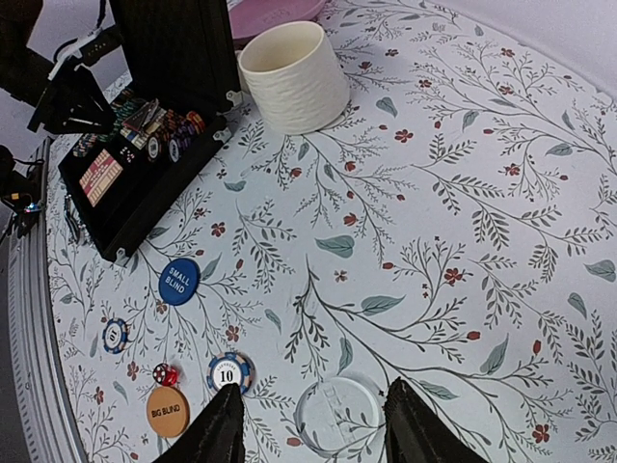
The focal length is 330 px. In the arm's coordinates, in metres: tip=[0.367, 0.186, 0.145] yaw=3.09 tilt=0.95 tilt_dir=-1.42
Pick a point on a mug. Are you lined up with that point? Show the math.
Mug: pixel (294, 77)
Spot straight below the gripper: (367, 390)
Error right in the picture ~ -0.030 m
Error up in the picture ~ 0.248 m
Picture right, in the arm's axes = (cos(yaw), sin(yaw)) = (cos(3.09), sin(3.09)) = (-0.999, 0.052)
Picture up, in the arm's axes = (-sin(yaw), cos(yaw)) = (-0.052, -0.999)
Move = error right * picture right + error up * picture up = -0.030 * (-0.999, 0.052) + 0.248 * (-0.052, -0.999) = (0.017, -0.249) m
Goal = tip + move = (0.367, 0.186) + (0.017, -0.249) = (0.384, -0.063) m
Length of the move = sqrt(0.017**2 + (-0.249)**2) = 0.250 m
Lined up (within 0.02 m)? 0.250 >= 0.02, so no
